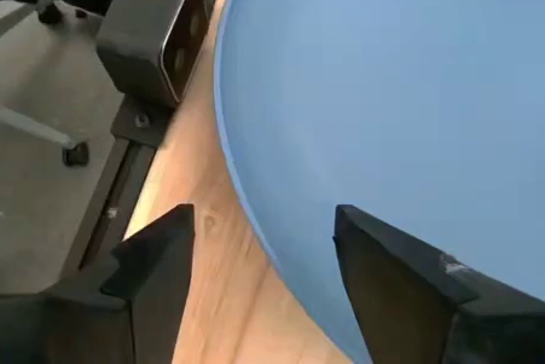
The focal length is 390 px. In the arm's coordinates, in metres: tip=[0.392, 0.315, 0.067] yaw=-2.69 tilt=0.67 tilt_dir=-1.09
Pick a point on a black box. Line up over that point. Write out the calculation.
Black box: at (151, 24)
Spot straight below the gripper: (255, 236)
Gap right in the image ≈ -0.039 m
Gap up in the image ≈ 0.070 m
Image right, in the arm's axes = (cos(yaw), sin(yaw)) = (cos(-2.69), sin(-2.69)) = (-0.900, -0.436)
Image up, in the arm's axes = (-sin(yaw), cos(yaw)) = (0.436, -0.900)
Move = gap right · image right + gap up · image up = -0.039 · (-0.900, -0.436) + 0.070 · (0.436, -0.900) = (0.066, -0.046) m
New position = tip + move = (0.392, 0.315) + (0.066, -0.046) = (0.458, 0.269) m
Distance to move = √(0.066² + (-0.046)²) = 0.080 m
Lined up already (within 0.02 m)? 0.080 ≥ 0.02, so no
